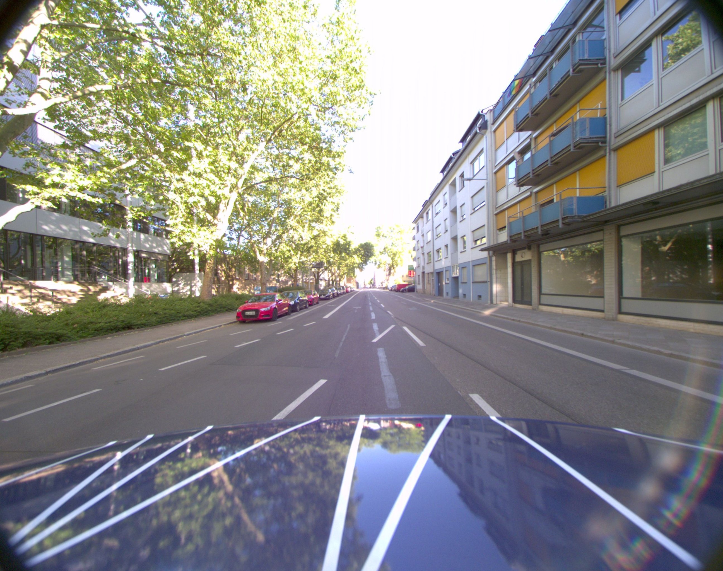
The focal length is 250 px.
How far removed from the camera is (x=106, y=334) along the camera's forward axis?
8555 mm

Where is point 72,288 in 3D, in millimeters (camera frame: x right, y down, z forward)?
(-16844, -14, 14704)

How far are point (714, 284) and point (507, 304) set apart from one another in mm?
9093

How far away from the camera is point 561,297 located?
11.4 meters

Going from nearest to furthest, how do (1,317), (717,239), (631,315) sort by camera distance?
(1,317)
(631,315)
(717,239)

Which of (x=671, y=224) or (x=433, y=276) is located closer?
(x=671, y=224)

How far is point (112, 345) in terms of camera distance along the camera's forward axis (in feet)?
26.0

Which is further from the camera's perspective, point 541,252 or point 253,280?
point 253,280

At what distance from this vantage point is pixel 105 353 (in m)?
7.07

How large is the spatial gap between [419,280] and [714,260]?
31046mm

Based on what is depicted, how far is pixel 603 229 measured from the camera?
9226 millimetres

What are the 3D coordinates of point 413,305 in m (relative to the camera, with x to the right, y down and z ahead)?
(4.18, 1.39, 20.85)

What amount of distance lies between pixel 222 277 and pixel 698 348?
158 ft

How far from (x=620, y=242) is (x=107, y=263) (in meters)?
40.0

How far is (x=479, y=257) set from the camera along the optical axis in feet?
63.3

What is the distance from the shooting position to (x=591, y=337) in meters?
7.55

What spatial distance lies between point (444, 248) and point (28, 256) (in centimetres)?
3335

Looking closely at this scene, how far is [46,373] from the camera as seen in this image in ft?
18.1

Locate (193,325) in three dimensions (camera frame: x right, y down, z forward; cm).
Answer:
(-791, 174, 1183)

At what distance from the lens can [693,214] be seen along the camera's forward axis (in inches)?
267

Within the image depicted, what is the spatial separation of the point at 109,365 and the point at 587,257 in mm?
18979

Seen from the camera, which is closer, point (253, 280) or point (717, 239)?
point (717, 239)

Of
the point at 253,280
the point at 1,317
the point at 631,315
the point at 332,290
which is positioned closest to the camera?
the point at 1,317
